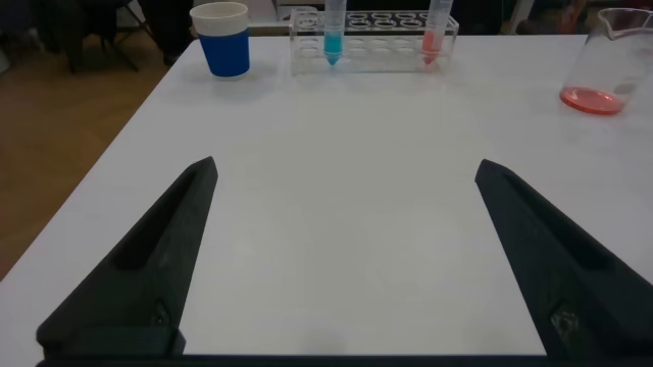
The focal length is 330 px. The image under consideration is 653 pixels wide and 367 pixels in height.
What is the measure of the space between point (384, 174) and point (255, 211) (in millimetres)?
132

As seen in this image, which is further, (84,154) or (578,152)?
(84,154)

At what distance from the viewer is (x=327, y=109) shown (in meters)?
0.42

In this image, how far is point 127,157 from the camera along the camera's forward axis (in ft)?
1.16

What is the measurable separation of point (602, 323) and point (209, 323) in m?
0.21

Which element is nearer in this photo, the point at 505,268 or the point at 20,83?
the point at 505,268

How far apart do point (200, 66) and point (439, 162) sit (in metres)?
0.40

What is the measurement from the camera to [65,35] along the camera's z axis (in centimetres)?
190.3

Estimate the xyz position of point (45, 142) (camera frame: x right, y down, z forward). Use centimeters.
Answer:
(-134.4, -19.6, 159.1)

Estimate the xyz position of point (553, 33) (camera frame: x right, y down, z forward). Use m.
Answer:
(0.935, -0.599, 1.308)

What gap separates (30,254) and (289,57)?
0.43 m

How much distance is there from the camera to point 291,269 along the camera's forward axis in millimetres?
253

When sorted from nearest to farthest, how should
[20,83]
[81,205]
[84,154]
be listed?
[81,205], [84,154], [20,83]

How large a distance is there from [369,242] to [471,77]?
35.3 cm

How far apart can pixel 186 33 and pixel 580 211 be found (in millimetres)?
2396

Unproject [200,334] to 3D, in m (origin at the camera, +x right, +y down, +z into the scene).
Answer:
(-0.080, 0.101, 0.217)

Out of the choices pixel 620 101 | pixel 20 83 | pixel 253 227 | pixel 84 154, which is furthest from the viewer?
pixel 20 83

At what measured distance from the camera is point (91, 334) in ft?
0.21

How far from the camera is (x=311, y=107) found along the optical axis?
0.43m

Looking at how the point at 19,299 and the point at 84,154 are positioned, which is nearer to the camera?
the point at 19,299

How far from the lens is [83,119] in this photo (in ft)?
5.68

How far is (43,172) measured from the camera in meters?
1.43

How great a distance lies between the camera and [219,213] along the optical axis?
295mm
